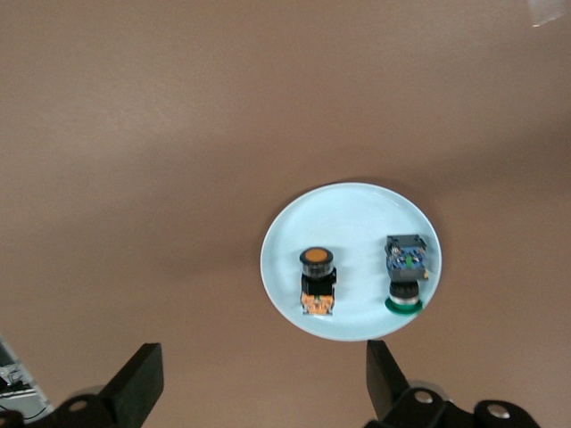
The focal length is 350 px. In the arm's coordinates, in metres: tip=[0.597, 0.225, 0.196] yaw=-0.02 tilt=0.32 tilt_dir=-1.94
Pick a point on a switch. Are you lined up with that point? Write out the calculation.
Switch: at (318, 281)
Going straight down, the gripper lands at: (299, 205)
Error right in the picture ~ 0.020 m
Error up in the picture ~ -0.073 m
Picture right, in the arm's axes = (cos(yaw), sin(yaw)) = (cos(-0.02), sin(-0.02)) = (1.000, -0.020)
Picture up, in the arm's axes = (-sin(yaw), cos(yaw)) = (0.020, 1.000)
Move = error right * picture right + error up * picture up = 0.020 * (1.000, -0.020) + (-0.073) * (0.020, 1.000) = (0.019, -0.073) m
Target = tip + move = (0.597, 0.225) + (0.019, -0.073) = (0.616, 0.152) m
Length of the move = sqrt(0.019**2 + (-0.073)**2) = 0.075 m
Lined up (within 0.02 m)? 0.075 >= 0.02, so no
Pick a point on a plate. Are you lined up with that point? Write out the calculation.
Plate: at (357, 224)
Going straight down, the gripper lands at: (299, 205)
Error right in the picture ~ 0.059 m
Error up in the picture ~ -0.022 m
Picture right, in the arm's axes = (cos(yaw), sin(yaw)) = (cos(-0.02), sin(-0.02)) = (1.000, -0.020)
Picture up, in the arm's axes = (-sin(yaw), cos(yaw)) = (0.020, 1.000)
Move = error right * picture right + error up * picture up = 0.059 * (1.000, -0.020) + (-0.022) * (0.020, 1.000) = (0.059, -0.023) m
Target = tip + move = (0.597, 0.225) + (0.059, -0.023) = (0.656, 0.202) m
Length of the move = sqrt(0.059**2 + (-0.023)**2) = 0.063 m
Lined up (within 0.02 m)? 0.063 >= 0.02, so no
